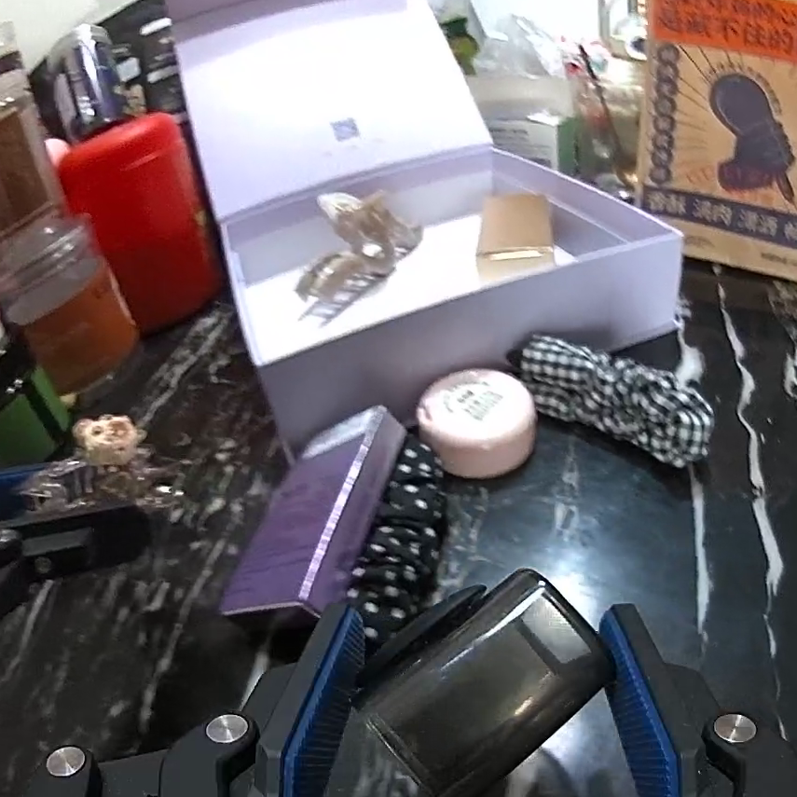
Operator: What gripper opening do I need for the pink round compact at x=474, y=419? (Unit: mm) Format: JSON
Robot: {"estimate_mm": 48}
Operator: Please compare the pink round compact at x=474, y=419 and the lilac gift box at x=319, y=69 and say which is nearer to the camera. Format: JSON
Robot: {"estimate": "pink round compact"}
